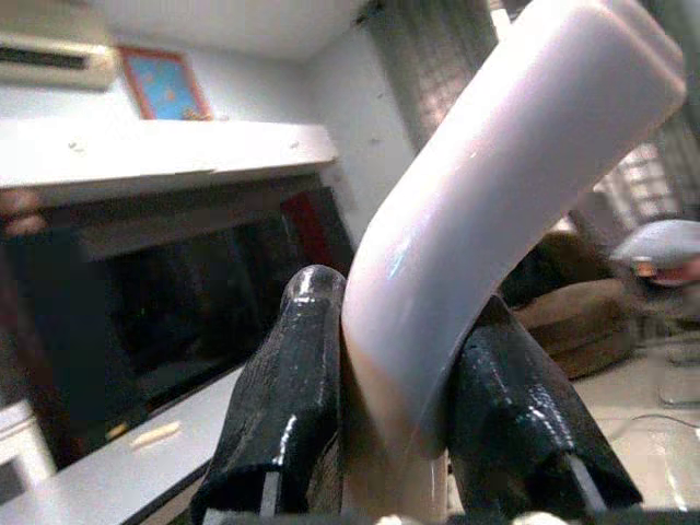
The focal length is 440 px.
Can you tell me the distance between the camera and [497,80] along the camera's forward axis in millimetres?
64

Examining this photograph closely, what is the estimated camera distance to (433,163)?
6.7 cm

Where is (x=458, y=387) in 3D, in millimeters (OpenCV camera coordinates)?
(16, 19, 65)

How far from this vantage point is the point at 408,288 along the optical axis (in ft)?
0.212

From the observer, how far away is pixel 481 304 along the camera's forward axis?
65 mm

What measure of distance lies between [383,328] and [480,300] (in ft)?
0.049

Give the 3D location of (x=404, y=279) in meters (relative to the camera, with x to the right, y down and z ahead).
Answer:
(0.008, 0.003, 0.065)

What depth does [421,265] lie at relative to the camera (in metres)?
0.064

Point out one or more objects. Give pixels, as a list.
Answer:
- dustpan handle (493, 186)

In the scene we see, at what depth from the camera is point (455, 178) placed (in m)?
0.063

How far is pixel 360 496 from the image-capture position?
73 millimetres

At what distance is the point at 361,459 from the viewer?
0.071 m
